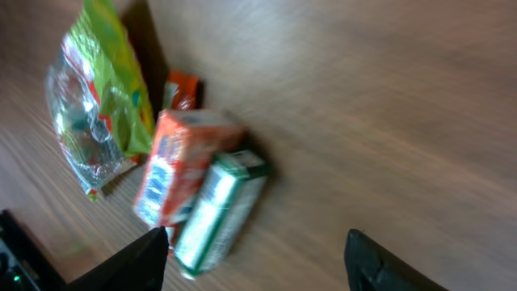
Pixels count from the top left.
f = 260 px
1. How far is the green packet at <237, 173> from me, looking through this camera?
The range from the camera to the green packet at <237, 173> is 5.9 inches.
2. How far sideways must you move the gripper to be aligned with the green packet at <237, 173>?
Taken left-right from the claw, the green packet at <237, 173> is located 0.4 inches left.
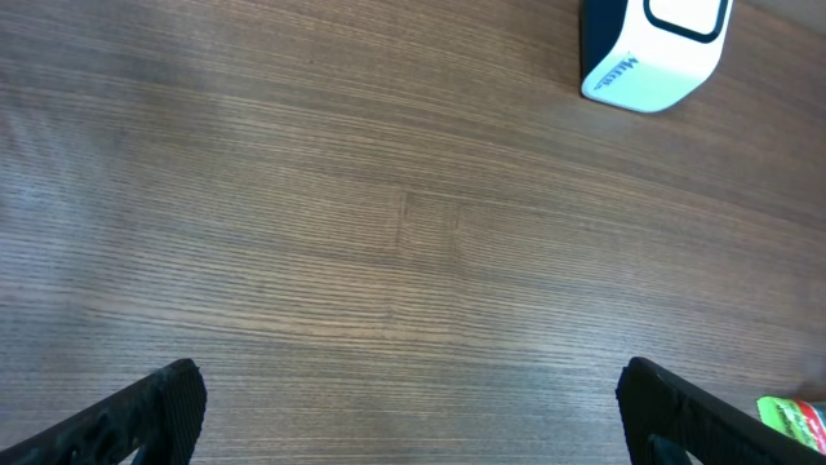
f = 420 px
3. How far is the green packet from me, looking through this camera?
The range from the camera to the green packet is 12.6 inches.
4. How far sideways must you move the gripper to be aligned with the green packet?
Taken left-right from the claw, the green packet is located 11.5 inches right.
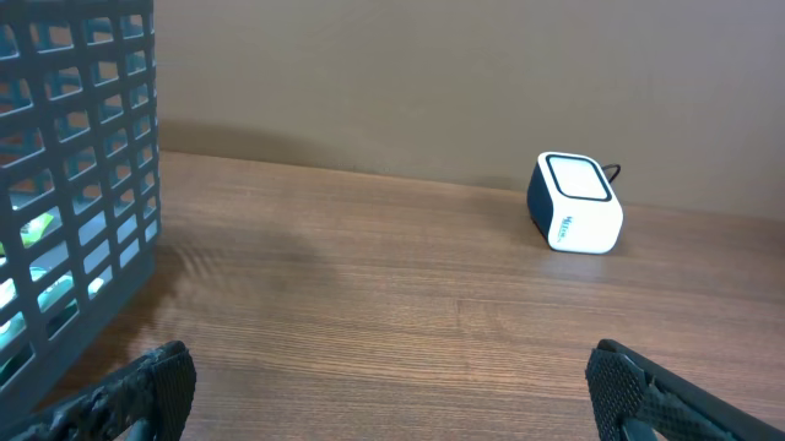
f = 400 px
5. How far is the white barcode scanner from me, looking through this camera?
The range from the camera to the white barcode scanner is 18.5 inches.
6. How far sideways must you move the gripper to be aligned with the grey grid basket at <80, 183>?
Taken left-right from the claw, the grey grid basket is located 7.5 inches left.
